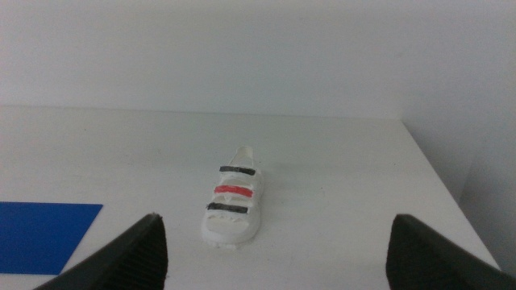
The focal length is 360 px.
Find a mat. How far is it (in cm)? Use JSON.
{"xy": [44, 234], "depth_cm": 36.0}
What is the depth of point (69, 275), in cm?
7.9
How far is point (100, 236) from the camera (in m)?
0.360
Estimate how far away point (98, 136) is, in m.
0.560
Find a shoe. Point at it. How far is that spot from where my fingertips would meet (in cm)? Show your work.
Where the fingertips would meet: at (275, 245), depth ≈ 11.9 cm
Shoe: at (232, 197), depth ≈ 37.3 cm
Forward = object depth - fingertip depth = 37.3 - 11.9 = 25.4 cm
Right of the fingertips ≈ -2.8 cm
Down from the fingertips ≈ 2.0 cm
Distance = √(forward² + right² + down²) = √(25.4² + (-2.8)² + 2.0²) = 25.6 cm
